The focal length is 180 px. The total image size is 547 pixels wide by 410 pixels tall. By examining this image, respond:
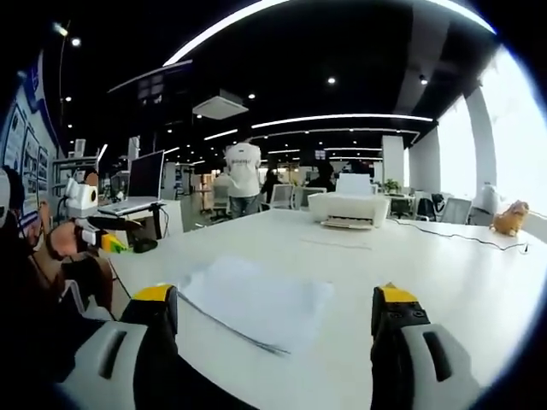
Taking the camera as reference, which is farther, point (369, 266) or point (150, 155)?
point (150, 155)

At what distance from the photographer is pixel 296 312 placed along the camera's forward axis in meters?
0.270

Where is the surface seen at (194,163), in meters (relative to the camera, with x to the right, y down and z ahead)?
(-2.540, -1.413, 5.244)

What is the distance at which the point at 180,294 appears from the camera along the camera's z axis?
0.294 meters

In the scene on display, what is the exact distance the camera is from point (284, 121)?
14.078 feet

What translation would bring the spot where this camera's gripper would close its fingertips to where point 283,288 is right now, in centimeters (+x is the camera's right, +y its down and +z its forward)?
(0.8, 11.2, 21.9)

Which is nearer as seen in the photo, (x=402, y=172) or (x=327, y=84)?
(x=327, y=84)

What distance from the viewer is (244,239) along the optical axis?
2.198 feet

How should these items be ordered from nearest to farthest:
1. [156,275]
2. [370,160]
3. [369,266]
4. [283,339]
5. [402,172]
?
[283,339], [156,275], [369,266], [402,172], [370,160]

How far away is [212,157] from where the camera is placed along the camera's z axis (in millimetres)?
5195

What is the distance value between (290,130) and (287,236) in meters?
5.125

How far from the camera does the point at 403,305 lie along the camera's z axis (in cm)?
6.4

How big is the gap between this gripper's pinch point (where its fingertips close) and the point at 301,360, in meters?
0.148

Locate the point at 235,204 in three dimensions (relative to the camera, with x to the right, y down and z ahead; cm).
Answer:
(-49.6, -4.1, 228.9)

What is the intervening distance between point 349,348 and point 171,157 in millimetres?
6456

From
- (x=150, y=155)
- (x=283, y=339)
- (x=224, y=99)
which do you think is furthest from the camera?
(x=224, y=99)

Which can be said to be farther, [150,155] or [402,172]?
[402,172]

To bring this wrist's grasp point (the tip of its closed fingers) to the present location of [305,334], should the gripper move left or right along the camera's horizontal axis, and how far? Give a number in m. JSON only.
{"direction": "right", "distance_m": 0.035}

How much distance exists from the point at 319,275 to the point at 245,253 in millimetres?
240

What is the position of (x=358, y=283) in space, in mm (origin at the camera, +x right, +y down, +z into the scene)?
(189, 169, 347)

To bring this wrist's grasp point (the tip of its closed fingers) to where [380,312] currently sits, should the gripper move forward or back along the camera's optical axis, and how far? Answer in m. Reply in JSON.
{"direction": "back", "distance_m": 0.057}

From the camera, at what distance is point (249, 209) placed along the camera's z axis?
7.585 feet

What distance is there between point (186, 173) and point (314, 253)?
18.599ft

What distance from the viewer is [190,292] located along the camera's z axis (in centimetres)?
30.2

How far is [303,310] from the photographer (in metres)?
0.273

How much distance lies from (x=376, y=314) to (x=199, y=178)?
568.7cm

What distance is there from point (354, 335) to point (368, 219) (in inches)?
29.31
